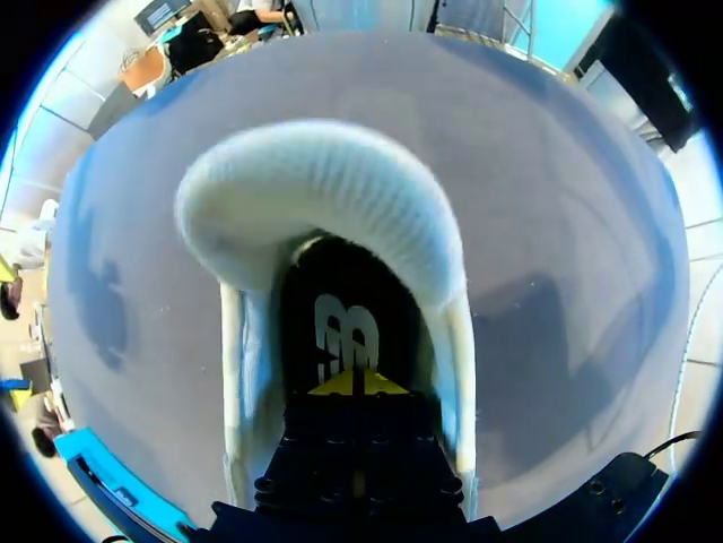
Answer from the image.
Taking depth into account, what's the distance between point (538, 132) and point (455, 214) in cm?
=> 13.4 cm
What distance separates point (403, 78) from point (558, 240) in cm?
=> 18.3 cm
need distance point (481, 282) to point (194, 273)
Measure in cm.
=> 20.3 cm
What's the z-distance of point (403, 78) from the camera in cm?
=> 15.1 cm
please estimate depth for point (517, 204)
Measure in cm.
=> 13.8 cm
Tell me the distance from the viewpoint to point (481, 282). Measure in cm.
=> 13.7 cm
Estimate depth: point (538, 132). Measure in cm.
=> 14.0 cm
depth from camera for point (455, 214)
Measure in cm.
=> 14.1 cm
